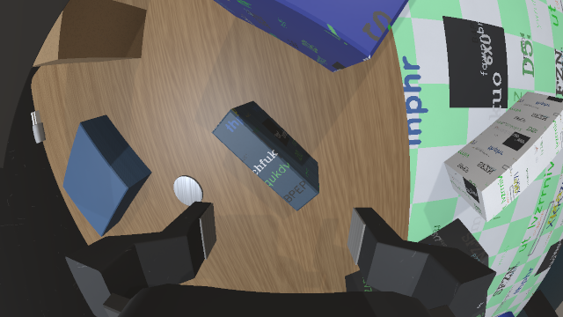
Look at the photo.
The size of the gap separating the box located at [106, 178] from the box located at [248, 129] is 8.2 centimeters.
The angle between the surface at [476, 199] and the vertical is 0 deg.
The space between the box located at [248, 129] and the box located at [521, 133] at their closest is 8.5 centimeters.
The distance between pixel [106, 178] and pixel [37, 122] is 16.6 centimeters.
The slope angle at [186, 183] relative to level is 0 deg.
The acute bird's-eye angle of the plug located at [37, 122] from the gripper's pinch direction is 84 deg.
